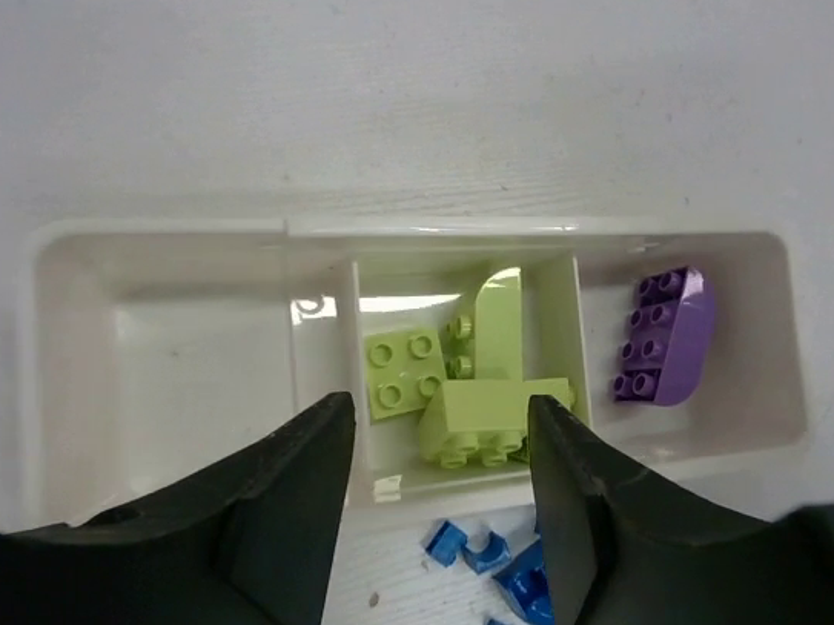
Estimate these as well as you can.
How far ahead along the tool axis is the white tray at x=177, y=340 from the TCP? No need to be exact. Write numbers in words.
Sixty-three millimetres.
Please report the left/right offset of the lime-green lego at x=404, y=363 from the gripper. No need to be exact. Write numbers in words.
Left by twenty millimetres.
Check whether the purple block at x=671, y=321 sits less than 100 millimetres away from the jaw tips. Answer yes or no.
No.
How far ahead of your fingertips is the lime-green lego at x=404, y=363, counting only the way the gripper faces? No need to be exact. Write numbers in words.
Fifty-seven millimetres.
